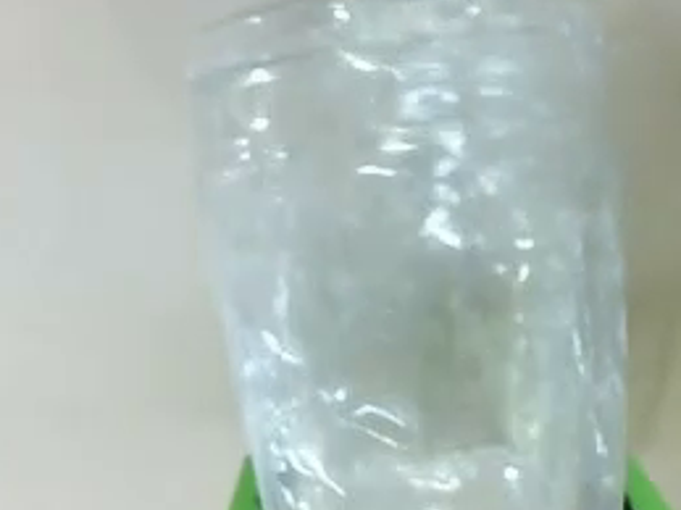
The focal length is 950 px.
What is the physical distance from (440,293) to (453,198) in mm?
13

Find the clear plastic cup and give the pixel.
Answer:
[416, 337]

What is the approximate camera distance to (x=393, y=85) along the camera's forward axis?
134mm

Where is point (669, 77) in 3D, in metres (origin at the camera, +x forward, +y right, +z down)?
(0.145, 0.052, -0.028)

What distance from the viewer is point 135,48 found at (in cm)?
17.8

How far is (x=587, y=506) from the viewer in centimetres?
12.7

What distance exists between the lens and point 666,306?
0.523 ft

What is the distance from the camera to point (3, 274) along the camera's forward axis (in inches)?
8.33

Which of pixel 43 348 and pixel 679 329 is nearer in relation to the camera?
pixel 679 329

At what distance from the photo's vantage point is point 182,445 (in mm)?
210

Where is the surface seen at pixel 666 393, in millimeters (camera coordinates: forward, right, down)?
(165, 58, 25)

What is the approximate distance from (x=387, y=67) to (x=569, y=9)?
0.033 m

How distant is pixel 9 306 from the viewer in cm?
21.4

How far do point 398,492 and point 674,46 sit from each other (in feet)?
0.265

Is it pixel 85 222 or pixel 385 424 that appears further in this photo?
pixel 85 222

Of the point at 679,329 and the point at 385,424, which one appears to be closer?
the point at 385,424

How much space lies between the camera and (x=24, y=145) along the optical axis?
7.70 inches

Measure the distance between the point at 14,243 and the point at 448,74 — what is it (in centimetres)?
11.6
